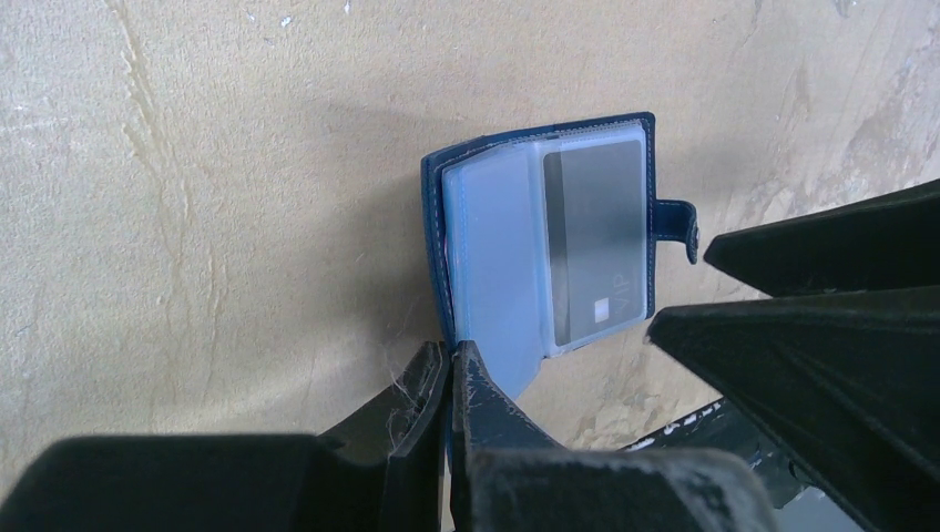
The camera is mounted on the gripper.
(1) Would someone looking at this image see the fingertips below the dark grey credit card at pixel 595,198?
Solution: Yes
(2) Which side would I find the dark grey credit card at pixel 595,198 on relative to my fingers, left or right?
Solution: Right
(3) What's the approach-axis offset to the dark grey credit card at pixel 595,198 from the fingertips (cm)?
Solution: 8.1 cm
